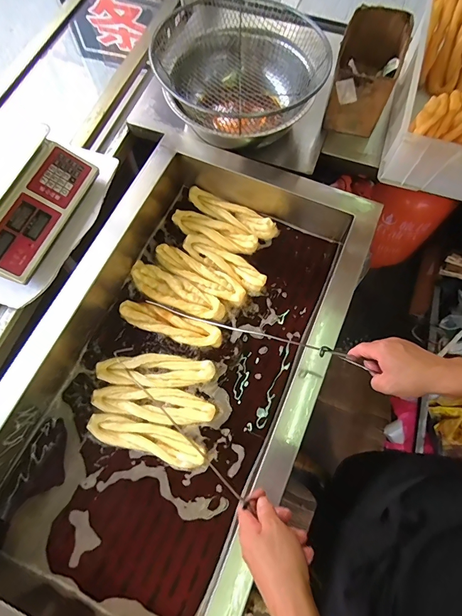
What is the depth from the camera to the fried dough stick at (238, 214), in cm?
91.4
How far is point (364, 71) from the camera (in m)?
0.810
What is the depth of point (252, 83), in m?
0.783
